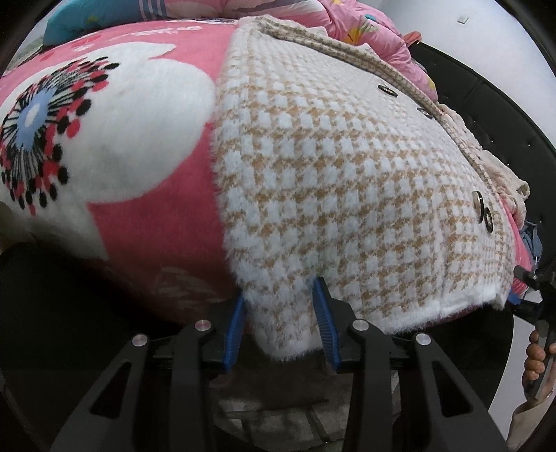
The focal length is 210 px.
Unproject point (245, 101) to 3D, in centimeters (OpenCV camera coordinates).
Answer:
(-1.6, -6.4, 8.9)

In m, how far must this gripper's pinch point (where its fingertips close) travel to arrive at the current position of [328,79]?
0.16

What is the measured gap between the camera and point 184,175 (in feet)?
0.28

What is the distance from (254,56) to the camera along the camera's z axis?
109 mm

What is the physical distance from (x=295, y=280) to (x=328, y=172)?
55 mm

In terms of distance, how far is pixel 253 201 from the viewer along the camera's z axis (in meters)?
0.09

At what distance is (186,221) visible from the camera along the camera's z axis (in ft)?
0.30

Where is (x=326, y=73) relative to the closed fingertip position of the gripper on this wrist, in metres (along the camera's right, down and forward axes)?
(0.041, -0.170, 0.010)

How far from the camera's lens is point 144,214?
8.7 centimetres

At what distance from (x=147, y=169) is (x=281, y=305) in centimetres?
9.1

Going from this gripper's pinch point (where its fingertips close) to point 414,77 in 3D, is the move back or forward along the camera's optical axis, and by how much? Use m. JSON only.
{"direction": "forward", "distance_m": 0.433}

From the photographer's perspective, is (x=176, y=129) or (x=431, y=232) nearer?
(x=176, y=129)

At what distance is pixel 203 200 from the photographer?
91 millimetres

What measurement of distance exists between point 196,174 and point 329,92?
98mm

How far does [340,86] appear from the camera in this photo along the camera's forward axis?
5.12 inches

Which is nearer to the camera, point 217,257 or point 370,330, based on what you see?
point 370,330

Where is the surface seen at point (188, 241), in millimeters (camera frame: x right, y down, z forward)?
(-43, 4, 96)

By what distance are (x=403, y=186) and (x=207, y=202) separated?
0.340 feet

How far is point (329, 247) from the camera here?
106 millimetres

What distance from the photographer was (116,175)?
2.93 inches

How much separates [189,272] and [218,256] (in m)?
0.02

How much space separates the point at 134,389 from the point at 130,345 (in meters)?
0.02

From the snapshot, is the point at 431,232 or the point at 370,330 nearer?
the point at 370,330

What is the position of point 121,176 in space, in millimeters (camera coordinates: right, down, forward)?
(-72, -26, 75)

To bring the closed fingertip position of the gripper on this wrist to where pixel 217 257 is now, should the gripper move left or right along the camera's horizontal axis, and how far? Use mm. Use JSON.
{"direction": "left", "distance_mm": 30}
